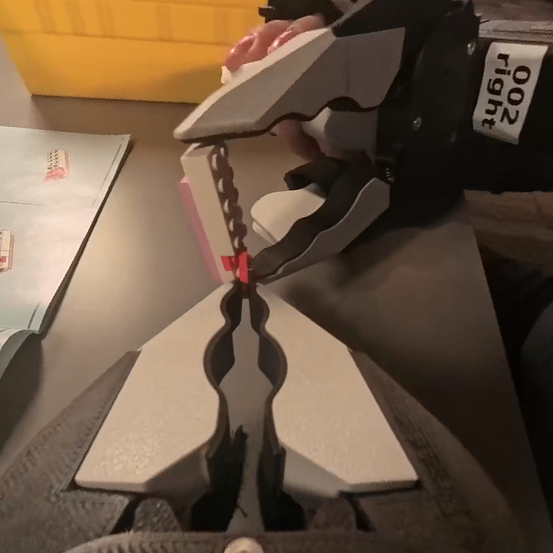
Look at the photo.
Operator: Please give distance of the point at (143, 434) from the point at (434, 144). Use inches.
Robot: 7.8 in
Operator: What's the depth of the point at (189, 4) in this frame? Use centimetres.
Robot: 30.1 cm
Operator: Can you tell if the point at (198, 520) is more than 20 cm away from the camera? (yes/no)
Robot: no
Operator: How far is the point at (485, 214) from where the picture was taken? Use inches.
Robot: 58.7 in
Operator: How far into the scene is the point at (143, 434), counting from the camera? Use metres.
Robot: 0.067 m
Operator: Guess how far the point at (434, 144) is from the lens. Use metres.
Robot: 0.199 m
